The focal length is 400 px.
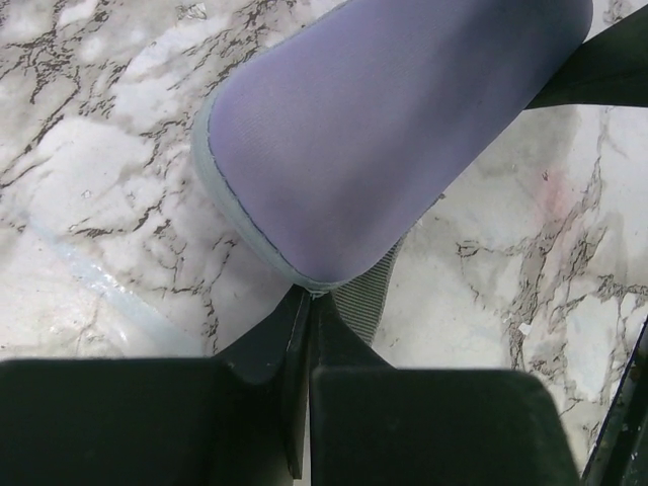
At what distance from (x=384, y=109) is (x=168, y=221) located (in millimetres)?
83

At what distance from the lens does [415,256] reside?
17.6cm

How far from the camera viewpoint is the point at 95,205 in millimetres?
132

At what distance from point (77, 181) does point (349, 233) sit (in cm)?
9.3

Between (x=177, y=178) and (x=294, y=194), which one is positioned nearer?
(x=294, y=194)

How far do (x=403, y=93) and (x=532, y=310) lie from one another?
0.14 meters

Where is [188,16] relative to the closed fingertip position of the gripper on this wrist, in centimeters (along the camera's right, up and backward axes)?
(-4.6, 10.7, -0.1)

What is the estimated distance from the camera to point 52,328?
0.405ft

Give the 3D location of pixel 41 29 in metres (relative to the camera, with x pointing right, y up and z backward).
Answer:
(-0.095, 0.073, -0.131)

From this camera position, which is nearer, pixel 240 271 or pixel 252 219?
pixel 252 219

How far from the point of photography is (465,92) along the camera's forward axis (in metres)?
0.12

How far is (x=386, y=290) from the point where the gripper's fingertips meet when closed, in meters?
0.04

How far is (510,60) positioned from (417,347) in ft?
0.38

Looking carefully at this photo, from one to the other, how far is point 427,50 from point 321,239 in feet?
0.21

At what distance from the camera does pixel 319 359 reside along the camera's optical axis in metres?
0.08

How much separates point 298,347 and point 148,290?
0.237 ft

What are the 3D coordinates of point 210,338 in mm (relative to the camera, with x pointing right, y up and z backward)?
(-41, -32, -140)

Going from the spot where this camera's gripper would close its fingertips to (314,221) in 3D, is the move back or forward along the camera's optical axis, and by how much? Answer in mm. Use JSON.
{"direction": "back", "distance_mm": 44}

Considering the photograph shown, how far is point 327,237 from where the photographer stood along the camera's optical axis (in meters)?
0.11

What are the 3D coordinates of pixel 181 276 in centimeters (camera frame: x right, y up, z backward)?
(-5.1, -1.0, -13.9)

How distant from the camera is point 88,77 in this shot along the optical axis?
0.442ft

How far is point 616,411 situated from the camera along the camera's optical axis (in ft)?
0.70

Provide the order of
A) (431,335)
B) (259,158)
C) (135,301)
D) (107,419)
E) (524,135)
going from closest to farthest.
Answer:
(107,419), (259,158), (135,301), (431,335), (524,135)

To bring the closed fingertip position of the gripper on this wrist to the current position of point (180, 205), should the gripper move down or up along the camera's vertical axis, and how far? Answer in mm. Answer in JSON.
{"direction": "up", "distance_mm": 34}

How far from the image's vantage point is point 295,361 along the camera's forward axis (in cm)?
8.1

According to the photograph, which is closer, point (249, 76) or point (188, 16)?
point (249, 76)

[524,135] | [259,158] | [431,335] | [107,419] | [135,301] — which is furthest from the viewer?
[524,135]
